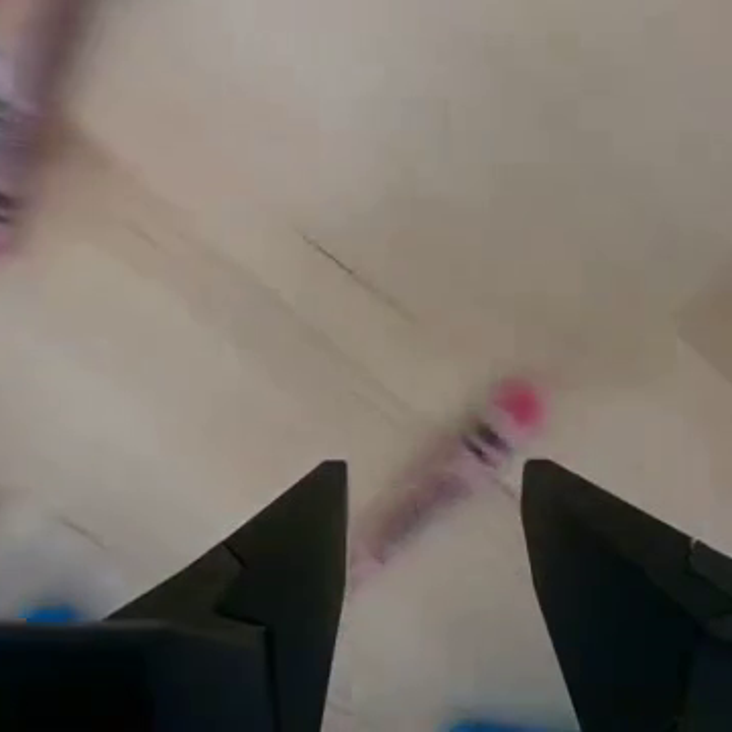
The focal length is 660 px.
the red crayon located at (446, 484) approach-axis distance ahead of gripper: 3 centimetres
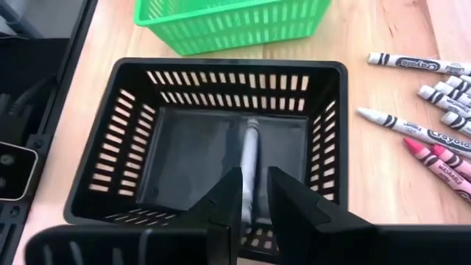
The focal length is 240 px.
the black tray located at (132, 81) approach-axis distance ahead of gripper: 8 centimetres
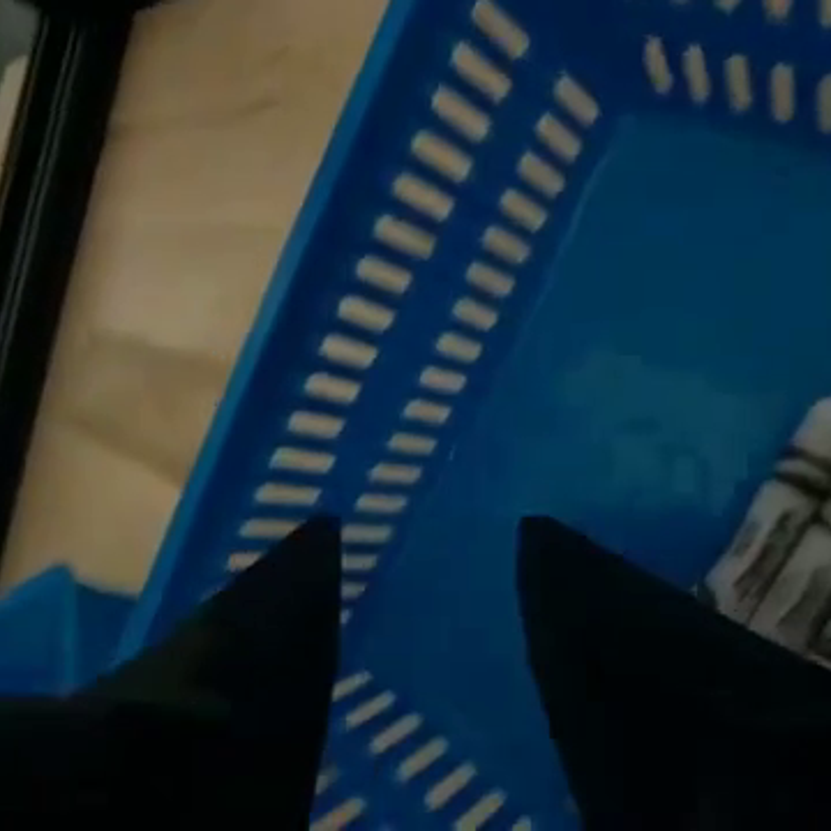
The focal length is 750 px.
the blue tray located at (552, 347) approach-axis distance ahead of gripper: 6 centimetres
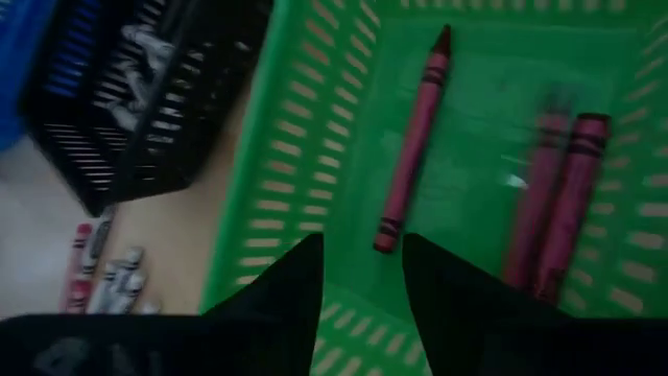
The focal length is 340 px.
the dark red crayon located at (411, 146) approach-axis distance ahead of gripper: 3 centimetres
